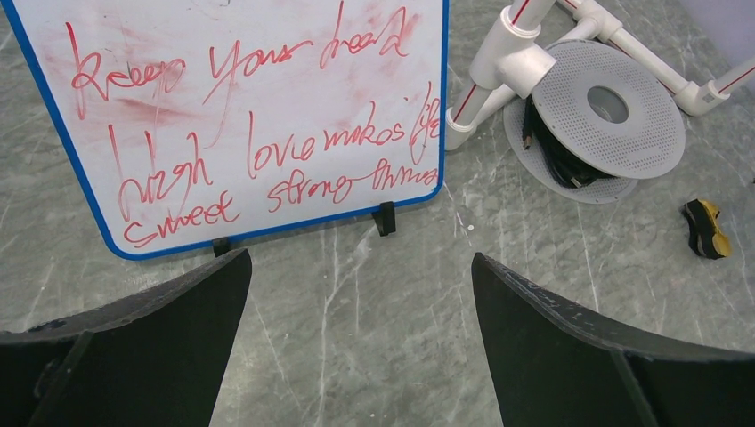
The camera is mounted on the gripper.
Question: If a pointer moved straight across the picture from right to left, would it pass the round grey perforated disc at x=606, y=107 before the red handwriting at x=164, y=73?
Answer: yes

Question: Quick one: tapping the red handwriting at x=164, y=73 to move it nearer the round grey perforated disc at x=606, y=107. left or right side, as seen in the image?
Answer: left

